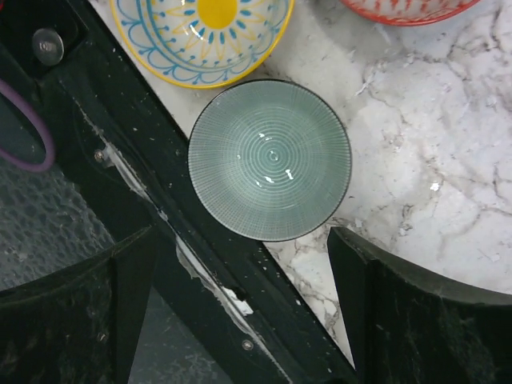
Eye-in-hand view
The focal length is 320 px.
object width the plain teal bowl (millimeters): 111
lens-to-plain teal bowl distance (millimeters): 261
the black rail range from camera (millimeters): 315
